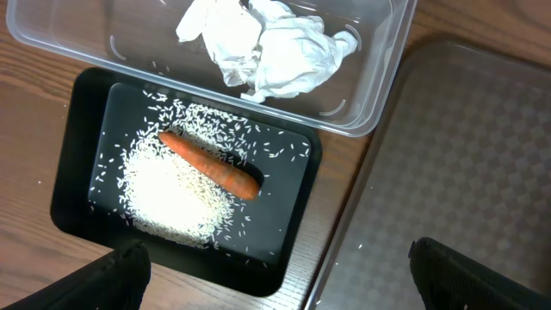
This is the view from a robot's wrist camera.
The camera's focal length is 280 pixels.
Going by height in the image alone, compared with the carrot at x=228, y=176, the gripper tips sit lower.
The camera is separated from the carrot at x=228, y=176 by 30.0 cm.
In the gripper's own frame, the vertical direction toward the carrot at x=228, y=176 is down.
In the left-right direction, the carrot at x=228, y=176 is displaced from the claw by 5.2 cm left.
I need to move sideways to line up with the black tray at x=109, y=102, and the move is 20.1 cm left.
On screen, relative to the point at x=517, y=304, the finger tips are higher.
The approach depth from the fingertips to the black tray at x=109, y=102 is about 25.5 cm.
